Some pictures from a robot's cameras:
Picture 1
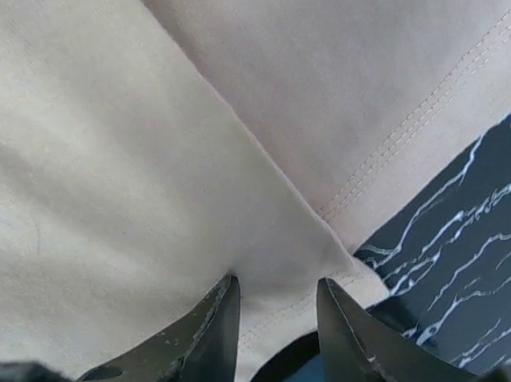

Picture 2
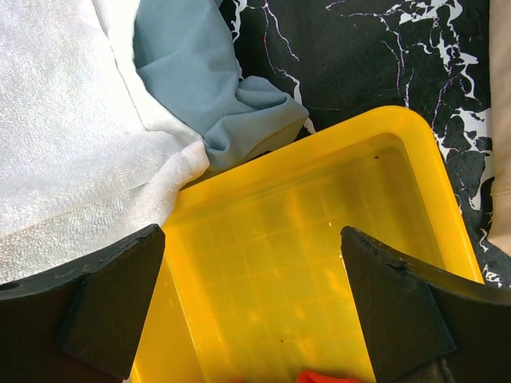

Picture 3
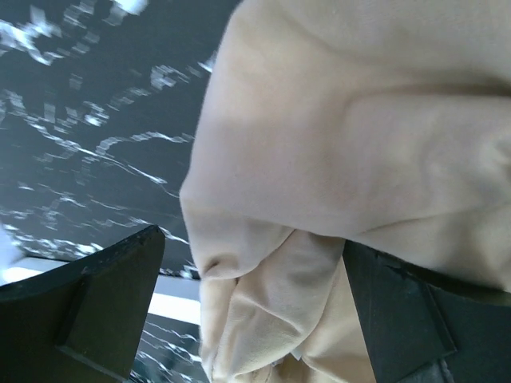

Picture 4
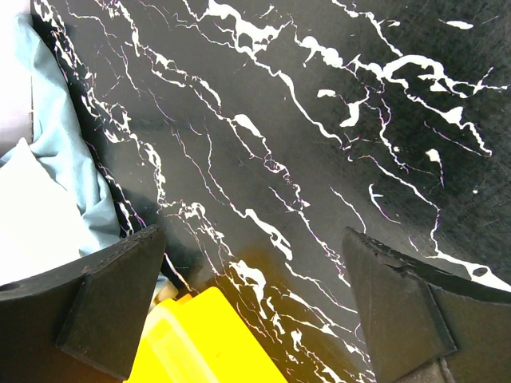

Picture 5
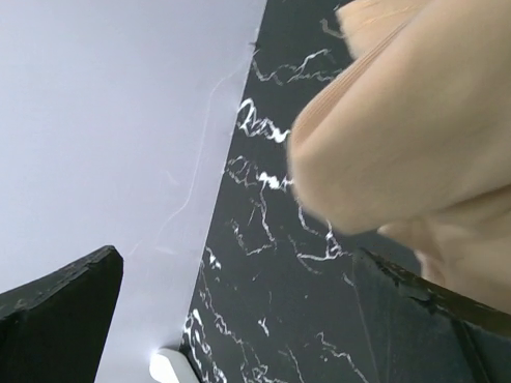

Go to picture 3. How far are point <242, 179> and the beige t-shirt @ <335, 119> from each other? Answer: 4.3 cm
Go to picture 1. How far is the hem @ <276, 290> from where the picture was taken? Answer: 15.9 cm
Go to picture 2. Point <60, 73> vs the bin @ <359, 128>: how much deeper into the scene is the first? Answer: 7.0 cm
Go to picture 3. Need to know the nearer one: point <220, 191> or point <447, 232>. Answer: point <447, 232>
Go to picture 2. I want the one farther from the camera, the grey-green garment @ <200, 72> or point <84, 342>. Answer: the grey-green garment @ <200, 72>
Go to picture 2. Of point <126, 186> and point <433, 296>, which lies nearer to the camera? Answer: point <433, 296>
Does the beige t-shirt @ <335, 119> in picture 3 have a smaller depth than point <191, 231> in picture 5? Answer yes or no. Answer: yes
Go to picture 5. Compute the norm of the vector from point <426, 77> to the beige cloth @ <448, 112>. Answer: 1.2 cm
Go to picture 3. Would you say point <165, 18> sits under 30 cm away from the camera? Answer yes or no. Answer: yes
